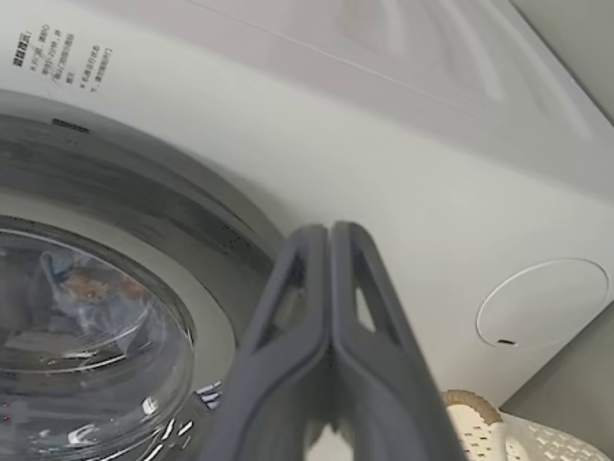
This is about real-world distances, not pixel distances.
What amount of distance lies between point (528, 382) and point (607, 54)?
299 mm

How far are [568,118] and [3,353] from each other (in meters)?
0.490

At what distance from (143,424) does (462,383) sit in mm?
257

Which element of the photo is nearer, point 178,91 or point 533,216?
point 178,91

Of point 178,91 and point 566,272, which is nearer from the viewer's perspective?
point 178,91

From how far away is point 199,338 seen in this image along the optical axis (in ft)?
1.468

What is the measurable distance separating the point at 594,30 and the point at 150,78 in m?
0.460

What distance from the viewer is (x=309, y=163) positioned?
0.380m

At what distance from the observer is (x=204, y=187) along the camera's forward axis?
359 mm

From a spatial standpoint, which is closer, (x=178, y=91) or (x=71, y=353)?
(x=178, y=91)

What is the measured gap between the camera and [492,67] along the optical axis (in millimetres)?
498

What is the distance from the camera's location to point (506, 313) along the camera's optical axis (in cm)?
49.8

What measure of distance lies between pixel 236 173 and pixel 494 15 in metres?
0.357

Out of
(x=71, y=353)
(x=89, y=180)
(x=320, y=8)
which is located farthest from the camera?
(x=71, y=353)

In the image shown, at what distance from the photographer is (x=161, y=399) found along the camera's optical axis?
55.3cm

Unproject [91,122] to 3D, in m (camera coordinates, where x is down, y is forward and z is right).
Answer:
(-0.054, 0.338, -0.110)

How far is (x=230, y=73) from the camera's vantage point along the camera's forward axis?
1.093 feet

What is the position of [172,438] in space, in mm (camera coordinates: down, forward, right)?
(158, 540, -103)

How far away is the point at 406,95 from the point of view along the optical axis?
39.2cm

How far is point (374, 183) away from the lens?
39.4cm

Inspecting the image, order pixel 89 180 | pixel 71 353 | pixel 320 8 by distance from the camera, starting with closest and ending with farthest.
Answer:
pixel 89 180 < pixel 320 8 < pixel 71 353

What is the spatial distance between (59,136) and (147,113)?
0.152ft

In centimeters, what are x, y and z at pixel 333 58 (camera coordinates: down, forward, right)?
(-10.0, 38.1, 1.6)
